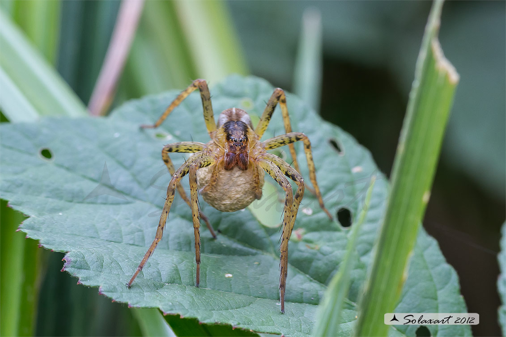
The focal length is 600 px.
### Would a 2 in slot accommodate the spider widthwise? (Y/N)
Y

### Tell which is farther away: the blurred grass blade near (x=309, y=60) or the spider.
the blurred grass blade

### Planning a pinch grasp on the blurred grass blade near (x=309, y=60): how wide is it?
around 0.2 in

